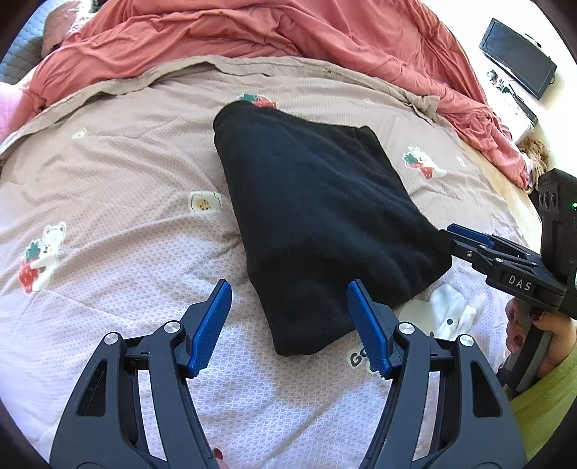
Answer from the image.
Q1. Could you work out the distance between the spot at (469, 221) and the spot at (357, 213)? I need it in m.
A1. 0.29 metres

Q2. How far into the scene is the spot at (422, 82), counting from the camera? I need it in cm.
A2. 46 centimetres

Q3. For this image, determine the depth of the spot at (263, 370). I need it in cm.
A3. 14 centimetres

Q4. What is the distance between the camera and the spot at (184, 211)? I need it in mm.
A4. 195 millimetres

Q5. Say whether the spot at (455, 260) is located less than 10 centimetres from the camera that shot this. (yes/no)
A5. no

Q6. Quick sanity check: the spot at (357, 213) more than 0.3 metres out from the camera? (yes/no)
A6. no

